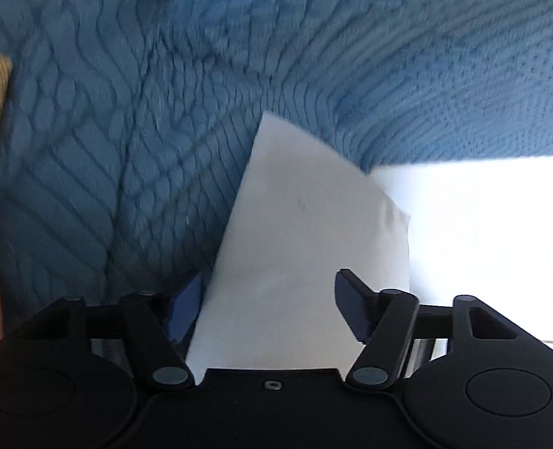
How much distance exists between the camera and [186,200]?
0.608 ft

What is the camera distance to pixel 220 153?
0.203m

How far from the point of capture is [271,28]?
163 mm

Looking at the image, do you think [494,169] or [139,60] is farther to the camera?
[494,169]

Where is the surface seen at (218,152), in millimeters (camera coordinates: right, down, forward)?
(-35, -44, 202)

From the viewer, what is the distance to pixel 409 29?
15.6cm

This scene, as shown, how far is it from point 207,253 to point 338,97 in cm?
17.2

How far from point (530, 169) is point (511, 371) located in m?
0.511

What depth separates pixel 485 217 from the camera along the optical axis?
1.508ft

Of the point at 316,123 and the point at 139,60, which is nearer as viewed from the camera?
the point at 139,60

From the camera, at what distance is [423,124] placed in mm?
311

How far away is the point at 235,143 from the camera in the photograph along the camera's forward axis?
0.212 metres

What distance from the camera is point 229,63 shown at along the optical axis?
19.1 centimetres

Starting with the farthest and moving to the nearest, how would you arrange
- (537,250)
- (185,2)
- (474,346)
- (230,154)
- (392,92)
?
(537,250), (392,92), (230,154), (185,2), (474,346)

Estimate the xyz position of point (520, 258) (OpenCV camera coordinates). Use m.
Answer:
(0.375, 0.061, 0.425)

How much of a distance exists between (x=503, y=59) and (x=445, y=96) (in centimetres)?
7.8

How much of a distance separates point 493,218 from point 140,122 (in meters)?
0.505
